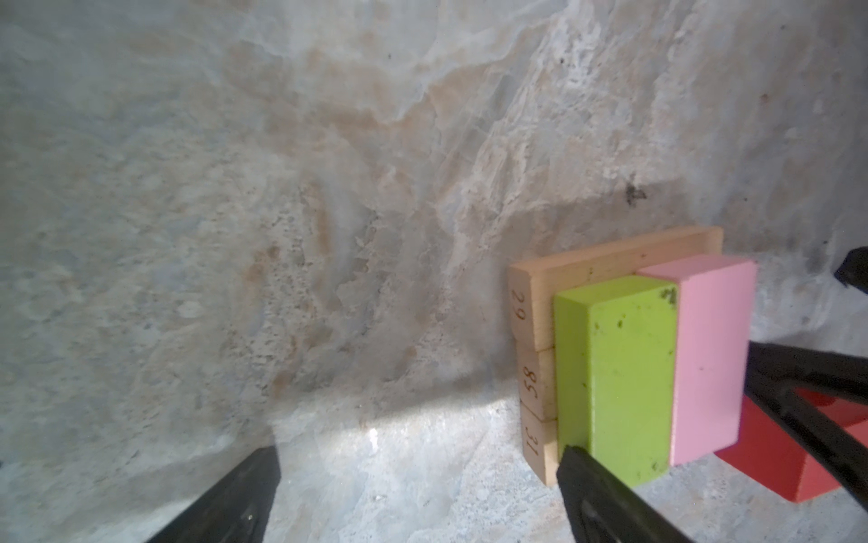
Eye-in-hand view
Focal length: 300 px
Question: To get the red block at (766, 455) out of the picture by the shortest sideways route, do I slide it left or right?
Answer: Right

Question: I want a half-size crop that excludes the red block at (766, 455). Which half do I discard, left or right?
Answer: Right

